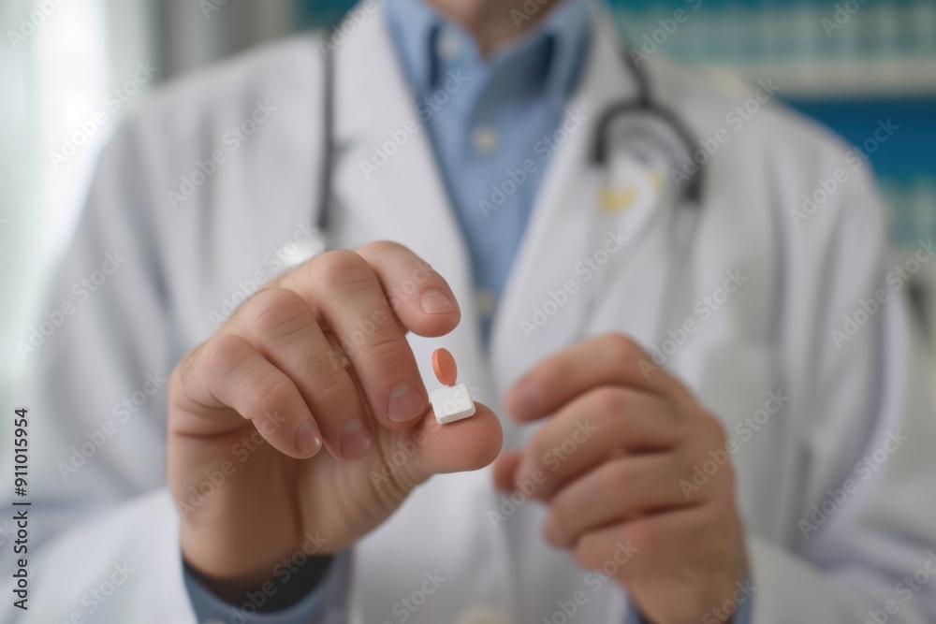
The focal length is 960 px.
The spot at <599, 90> closer than the spot at <568, 517>? Reply YES or NO.

NO.

how far away is the stethoscope from the camera in this shot
A rough figure will do. Answer in a sentence.

Along the camera's viewing axis, the stethoscope is 52 cm out.

Tell me if the spot at <72, 258> is beyond 80 cm from the camera. Reply YES or NO.

NO.

Compute the depth of the spot at <650, 196> in camera coordinates. A rough figure will do. Answer in a sentence.

The spot at <650, 196> appears at a camera distance of 51 cm.

How far is the spot at <650, 196> to the stethoscope at <595, 159>? A rough figure will do. Answer in a sentence.

A string stretched from the spot at <650, 196> to the stethoscope at <595, 159> would measure 4 cm.

How far apart are the spot at <72, 258> and the spot at <599, 90> in real space, point to point? A rough figure will do. Answer in a sentence.

The distance separating the spot at <72, 258> and the spot at <599, 90> is roughly 30 cm.

